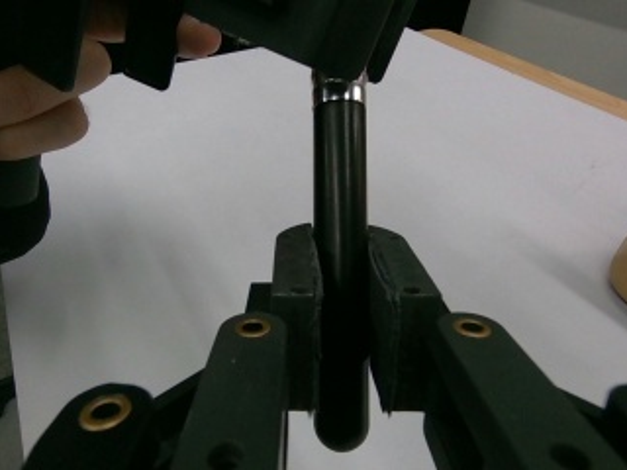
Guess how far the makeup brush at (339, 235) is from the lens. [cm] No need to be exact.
8 cm.
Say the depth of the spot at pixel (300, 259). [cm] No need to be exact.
8 cm.
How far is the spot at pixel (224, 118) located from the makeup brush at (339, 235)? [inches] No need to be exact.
13 in.
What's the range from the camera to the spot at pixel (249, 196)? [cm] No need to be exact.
30 cm.
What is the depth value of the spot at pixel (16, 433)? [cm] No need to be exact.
28 cm.
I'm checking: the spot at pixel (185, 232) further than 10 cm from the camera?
Yep.
